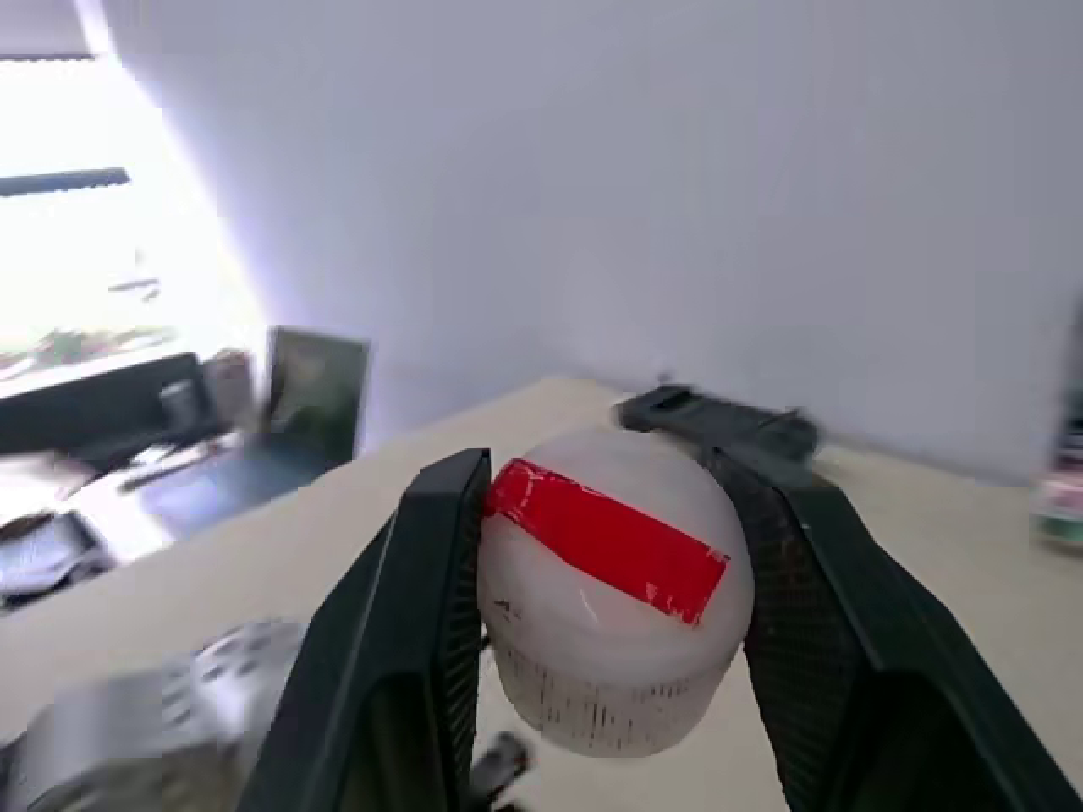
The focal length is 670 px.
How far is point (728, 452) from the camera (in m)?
0.090
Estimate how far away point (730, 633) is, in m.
0.075
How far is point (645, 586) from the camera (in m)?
0.073
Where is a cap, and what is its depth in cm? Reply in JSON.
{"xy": [610, 584], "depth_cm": 7.4}
